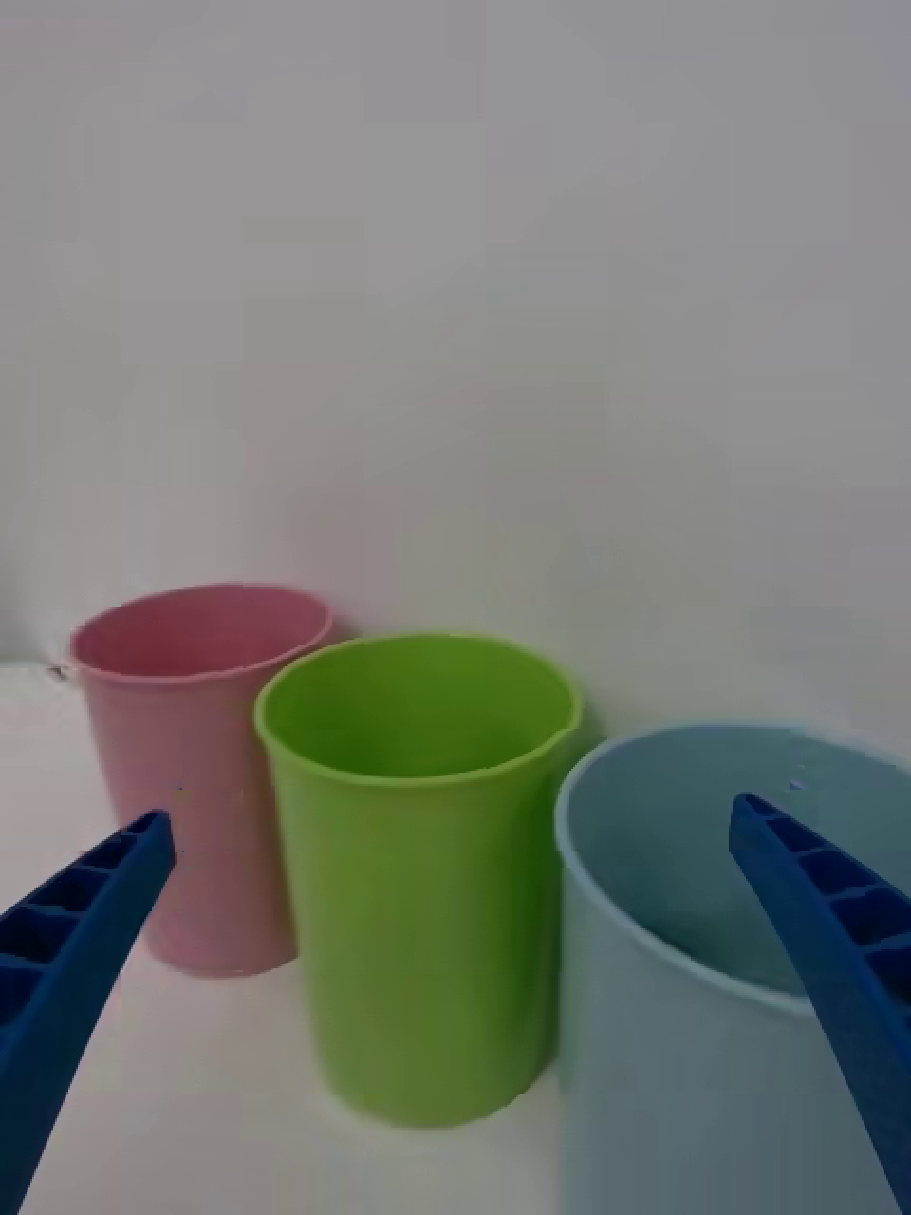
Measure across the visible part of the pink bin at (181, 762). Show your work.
Real size ≈ 26.4 cm
Opposite edges: (158, 959), (215, 586)
Apparent size = √((215 - 158)² + (959 - 586)²) = 377 px
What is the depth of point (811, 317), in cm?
30.0
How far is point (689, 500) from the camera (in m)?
0.352
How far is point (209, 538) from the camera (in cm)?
61.4
